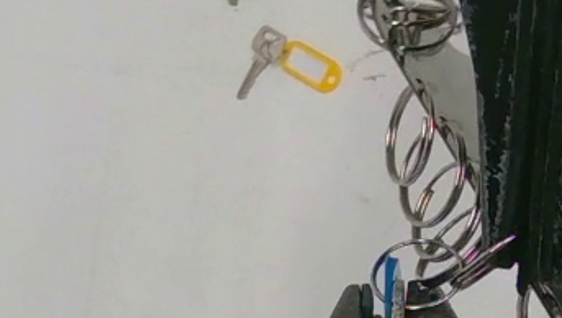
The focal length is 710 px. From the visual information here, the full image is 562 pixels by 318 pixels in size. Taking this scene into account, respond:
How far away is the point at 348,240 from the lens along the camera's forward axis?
1.504 ft

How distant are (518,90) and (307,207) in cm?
37.4

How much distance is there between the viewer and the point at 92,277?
56.8 centimetres

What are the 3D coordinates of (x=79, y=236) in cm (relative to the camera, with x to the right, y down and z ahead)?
(-15.1, 6.1, 57.9)

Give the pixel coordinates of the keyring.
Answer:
[413,138]

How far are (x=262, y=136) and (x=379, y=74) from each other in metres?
0.09

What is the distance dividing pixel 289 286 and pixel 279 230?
1.49 inches

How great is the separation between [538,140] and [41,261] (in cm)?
54.5

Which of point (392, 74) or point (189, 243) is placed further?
point (189, 243)

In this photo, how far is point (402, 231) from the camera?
439mm

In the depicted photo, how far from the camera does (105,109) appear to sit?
0.57m

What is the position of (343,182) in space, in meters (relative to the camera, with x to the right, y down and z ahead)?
(0.041, 0.016, 0.464)

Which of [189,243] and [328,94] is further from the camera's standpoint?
[189,243]

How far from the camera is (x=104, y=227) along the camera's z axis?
1.858ft

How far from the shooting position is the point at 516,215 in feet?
0.38

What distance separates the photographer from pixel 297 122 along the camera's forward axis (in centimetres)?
48.5

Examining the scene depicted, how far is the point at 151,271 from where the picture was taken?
21.25 inches

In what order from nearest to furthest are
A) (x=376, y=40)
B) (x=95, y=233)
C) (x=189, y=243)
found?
(x=376, y=40)
(x=189, y=243)
(x=95, y=233)
